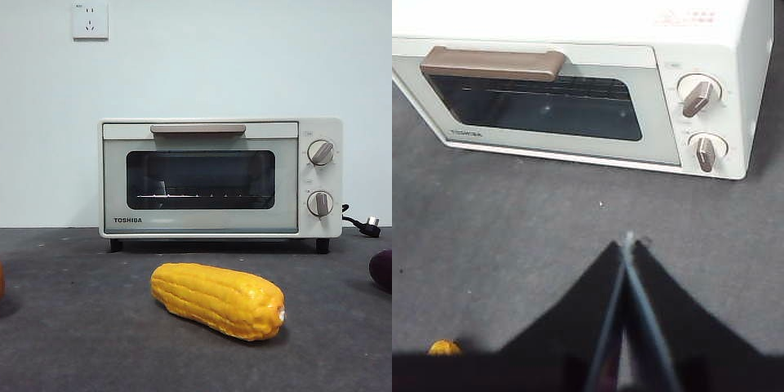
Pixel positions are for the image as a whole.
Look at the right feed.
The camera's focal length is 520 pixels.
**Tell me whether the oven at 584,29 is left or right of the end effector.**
left

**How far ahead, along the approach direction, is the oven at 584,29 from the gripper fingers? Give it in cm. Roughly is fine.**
31 cm

